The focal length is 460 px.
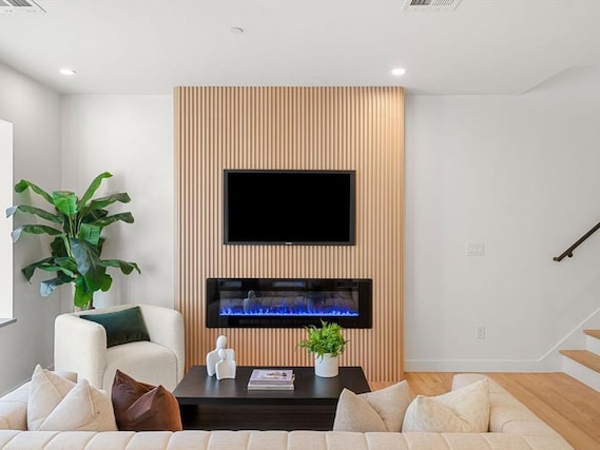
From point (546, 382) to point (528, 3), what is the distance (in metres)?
3.15

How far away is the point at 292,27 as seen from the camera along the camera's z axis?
2867 millimetres

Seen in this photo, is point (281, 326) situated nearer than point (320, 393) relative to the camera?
No

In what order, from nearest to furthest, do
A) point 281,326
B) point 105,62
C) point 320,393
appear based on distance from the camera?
1. point 320,393
2. point 105,62
3. point 281,326

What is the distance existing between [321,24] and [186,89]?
170 cm

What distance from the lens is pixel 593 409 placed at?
11.4ft

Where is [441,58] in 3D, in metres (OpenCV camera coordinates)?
(1.04, -1.23, 3.40)

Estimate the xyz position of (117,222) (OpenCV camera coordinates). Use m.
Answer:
(-1.74, -0.02, 4.34)

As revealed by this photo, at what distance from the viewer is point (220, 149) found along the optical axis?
4097 mm

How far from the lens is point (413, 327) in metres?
4.32

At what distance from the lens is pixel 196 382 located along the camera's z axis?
9.57 feet

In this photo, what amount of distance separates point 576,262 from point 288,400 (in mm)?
3203

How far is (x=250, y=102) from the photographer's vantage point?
161 inches

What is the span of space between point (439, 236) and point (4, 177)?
376cm

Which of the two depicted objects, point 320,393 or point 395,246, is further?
point 395,246

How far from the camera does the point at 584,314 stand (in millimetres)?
4335

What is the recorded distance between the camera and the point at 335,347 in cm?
298

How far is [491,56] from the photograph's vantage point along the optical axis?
3.36m

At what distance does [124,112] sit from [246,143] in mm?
1259

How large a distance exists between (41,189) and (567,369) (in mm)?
5013

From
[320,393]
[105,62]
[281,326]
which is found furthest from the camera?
[281,326]

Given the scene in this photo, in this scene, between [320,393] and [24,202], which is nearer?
[320,393]

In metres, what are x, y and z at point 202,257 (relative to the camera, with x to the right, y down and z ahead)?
(-0.87, 0.29, 4.11)
